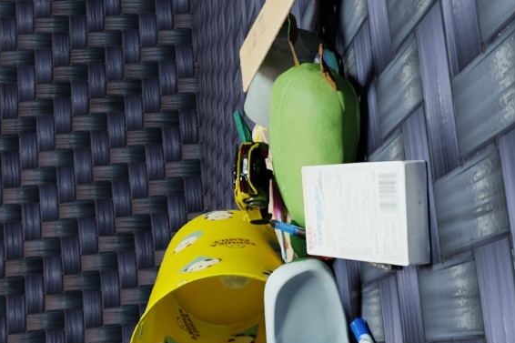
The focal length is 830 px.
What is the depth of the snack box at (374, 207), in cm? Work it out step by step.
Opposite edges: (304, 213), (428, 213)
Real span parallel to the image plane ≈ 10.9 cm
Span in pixels = 428 - 304 = 124 px
Depth = focal length × real span / span in pixels = 830 × 10.9 / 124 = 73.0 cm
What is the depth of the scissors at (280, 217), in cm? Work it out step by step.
Opposite edges: (272, 183), (288, 260)
Real span parallel to the image plane ≈ 8.6 cm
Span in pixels = √((288 - 272)² + (260 - 183)²) = 79 px
Depth = focal length × real span / span in pixels = 830 × 8.6 / 79 = 90.4 cm
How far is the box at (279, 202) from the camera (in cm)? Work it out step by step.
Opposite edges: (255, 124), (294, 261)
Real span parallel to the image plane ≈ 17.4 cm
Span in pixels = √((294 - 255)² + (261 - 124)²) = 142 px
Depth = focal length × real span / span in pixels = 830 × 17.4 / 142 = 101.7 cm
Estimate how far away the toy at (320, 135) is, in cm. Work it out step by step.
Opposite edges: (292, 17), (292, 224)
Real span parallel to the image plane ≈ 21.7 cm
Span in pixels = 224 - 17 = 207 px
Depth = focal length × real span / span in pixels = 830 × 21.7 / 207 = 87.0 cm
